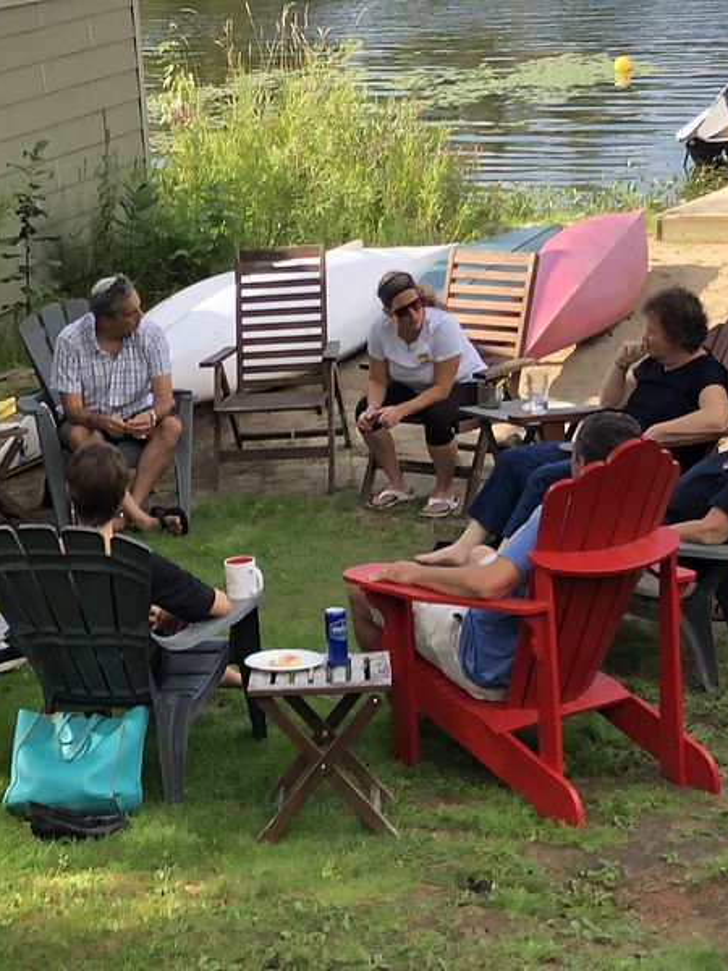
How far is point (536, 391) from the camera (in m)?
9.80
